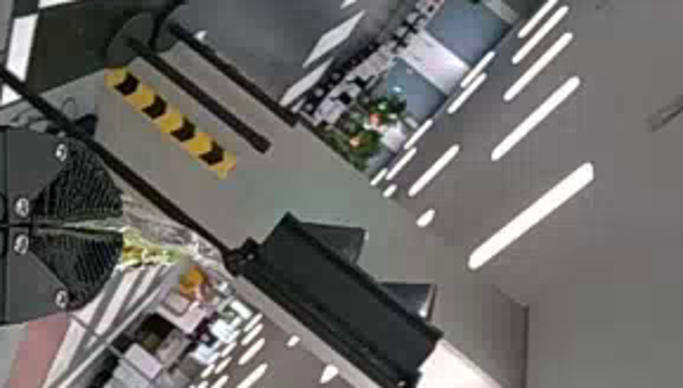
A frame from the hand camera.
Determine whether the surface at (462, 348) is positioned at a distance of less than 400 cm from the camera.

yes

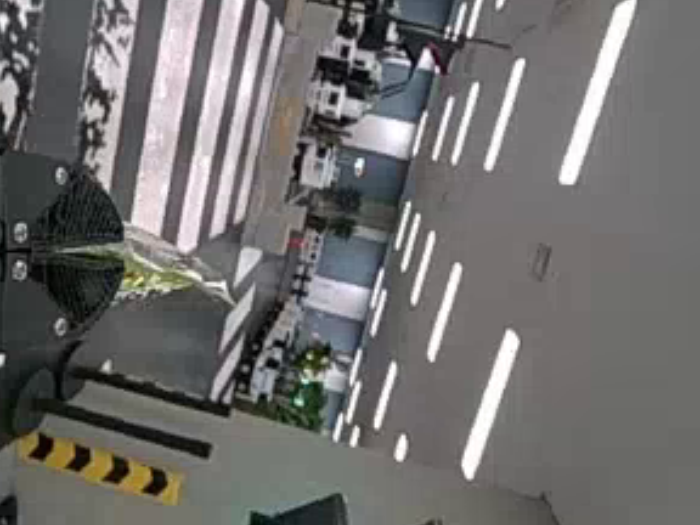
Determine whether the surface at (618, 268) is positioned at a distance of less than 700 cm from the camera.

yes

